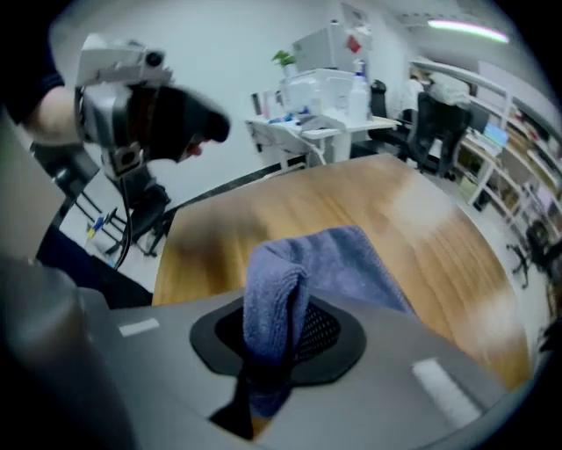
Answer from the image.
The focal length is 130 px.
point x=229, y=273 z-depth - 0.15 metres
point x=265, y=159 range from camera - 1.54 metres
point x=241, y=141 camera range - 1.29 metres
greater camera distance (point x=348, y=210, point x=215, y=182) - Point x=215, y=182
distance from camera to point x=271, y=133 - 1.26 metres
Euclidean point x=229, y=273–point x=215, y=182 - 1.60 metres
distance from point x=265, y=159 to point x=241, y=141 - 0.36 metres
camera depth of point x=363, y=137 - 1.41 metres
